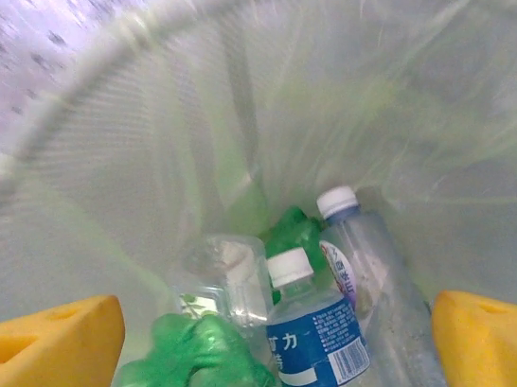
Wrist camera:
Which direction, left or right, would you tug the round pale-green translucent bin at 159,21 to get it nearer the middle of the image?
right
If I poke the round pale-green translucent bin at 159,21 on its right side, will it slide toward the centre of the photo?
no
